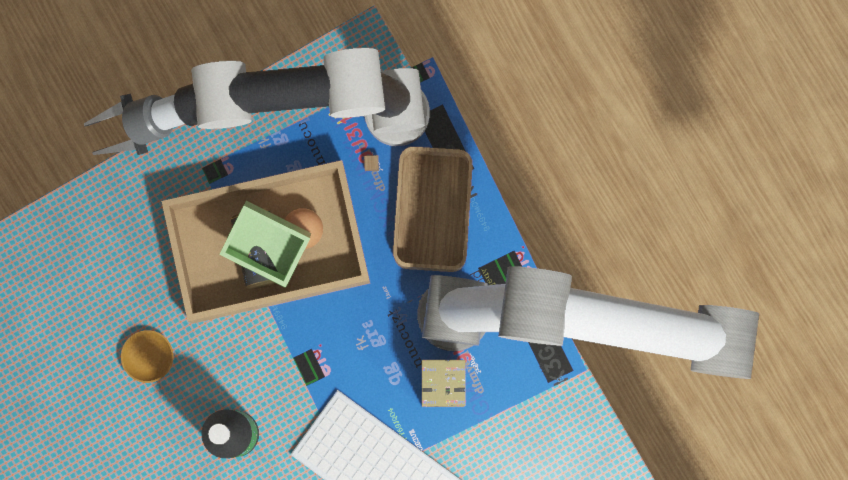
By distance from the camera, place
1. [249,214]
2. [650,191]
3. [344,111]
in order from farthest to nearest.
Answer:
[650,191] → [249,214] → [344,111]

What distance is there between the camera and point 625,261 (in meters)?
4.426

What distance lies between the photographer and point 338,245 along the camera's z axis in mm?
3518

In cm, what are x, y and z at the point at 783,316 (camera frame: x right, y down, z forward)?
(74.6, 15.9, 441.6)

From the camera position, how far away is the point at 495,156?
4445 millimetres

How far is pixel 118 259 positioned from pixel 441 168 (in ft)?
1.821

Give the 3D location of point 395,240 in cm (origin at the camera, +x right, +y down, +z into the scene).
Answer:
(-4.6, 0.1, 347.0)

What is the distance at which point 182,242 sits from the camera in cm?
351.9

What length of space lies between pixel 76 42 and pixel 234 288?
1.152 metres

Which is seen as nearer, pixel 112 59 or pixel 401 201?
pixel 401 201

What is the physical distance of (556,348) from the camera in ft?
11.504

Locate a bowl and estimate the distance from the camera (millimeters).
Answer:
(147, 356), 3502 millimeters

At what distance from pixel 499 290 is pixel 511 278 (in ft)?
0.325

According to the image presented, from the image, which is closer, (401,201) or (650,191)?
(401,201)

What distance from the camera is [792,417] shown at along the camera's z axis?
4.397m

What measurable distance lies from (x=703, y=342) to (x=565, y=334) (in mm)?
235

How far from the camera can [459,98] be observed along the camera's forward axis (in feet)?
14.620

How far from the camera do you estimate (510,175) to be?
444.2cm

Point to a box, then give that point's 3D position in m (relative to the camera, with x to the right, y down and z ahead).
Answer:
(443, 383), at (0.030, 0.223, 3.312)
